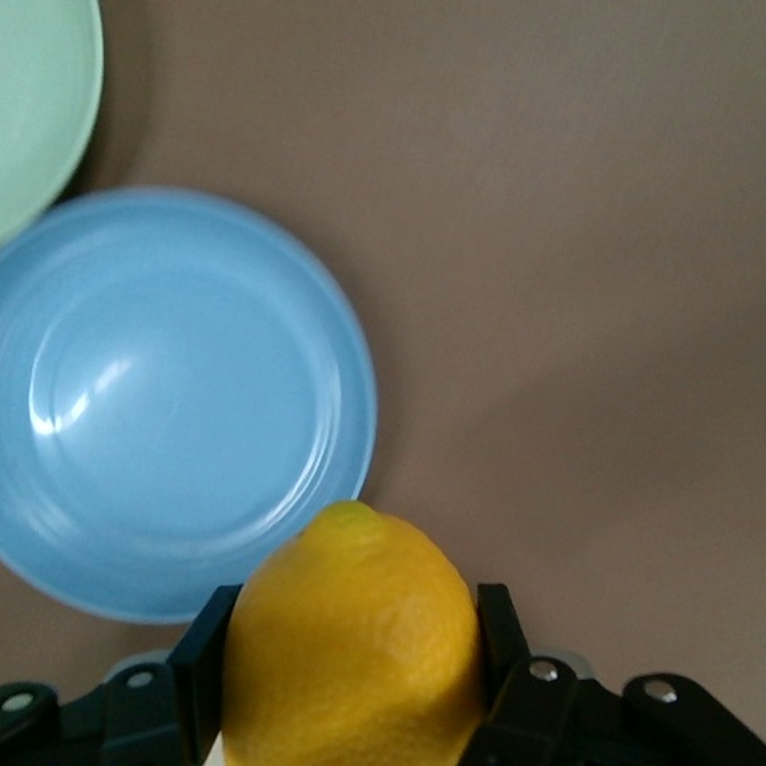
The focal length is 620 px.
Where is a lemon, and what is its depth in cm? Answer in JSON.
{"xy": [353, 650], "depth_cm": 11.3}
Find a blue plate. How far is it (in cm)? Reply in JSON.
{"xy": [153, 386], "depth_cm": 29.2}
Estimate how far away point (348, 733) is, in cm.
10.7
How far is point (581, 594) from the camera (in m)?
0.327
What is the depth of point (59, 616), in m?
0.309
